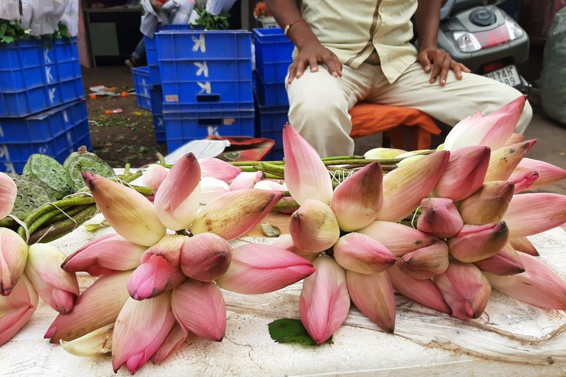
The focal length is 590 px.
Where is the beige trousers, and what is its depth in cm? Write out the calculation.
Location: (373, 87)
Endpoints: (289, 109), (519, 93)
Apparent span = sqrt((519 - 289)^2 + (109 - 93)^2) = 231 px
Real span: about 70.3 cm
Distance = focal length * real span / apparent span = 590 * 70.3 / 231 = 179.6 cm
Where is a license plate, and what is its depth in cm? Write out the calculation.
Location: (505, 76)
Endpoints: (484, 74), (519, 77)
Apparent span = sqrt((519 - 484)^2 + (77 - 74)^2) = 35 px
Real span: about 14.1 cm
Distance = focal length * real span / apparent span = 590 * 14.1 / 35 = 237.7 cm
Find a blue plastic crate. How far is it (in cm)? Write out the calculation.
Location: (205, 127)
Endpoints: (165, 130), (253, 123)
Apparent span = sqrt((253 - 165)^2 + (130 - 123)^2) = 88 px
Real span: about 34.1 cm
Distance = focal length * real span / apparent span = 590 * 34.1 / 88 = 228.6 cm
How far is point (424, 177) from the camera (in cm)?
97.2
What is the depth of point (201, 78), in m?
2.192
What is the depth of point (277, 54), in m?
2.254
